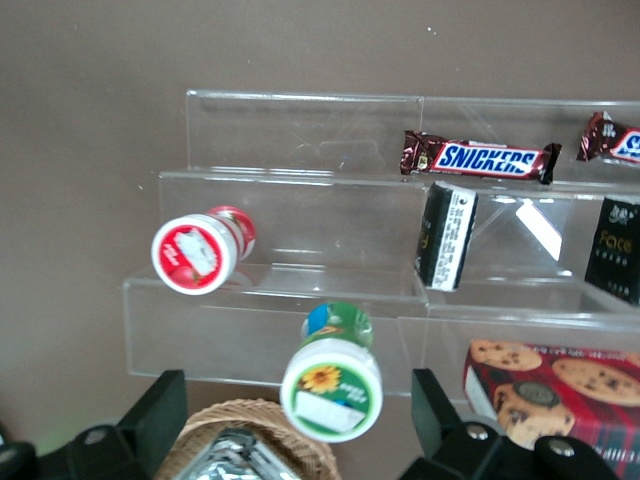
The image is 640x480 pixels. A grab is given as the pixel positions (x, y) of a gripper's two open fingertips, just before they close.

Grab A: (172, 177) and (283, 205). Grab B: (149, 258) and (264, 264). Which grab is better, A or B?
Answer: B

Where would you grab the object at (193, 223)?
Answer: [[150, 240], [264, 254]]

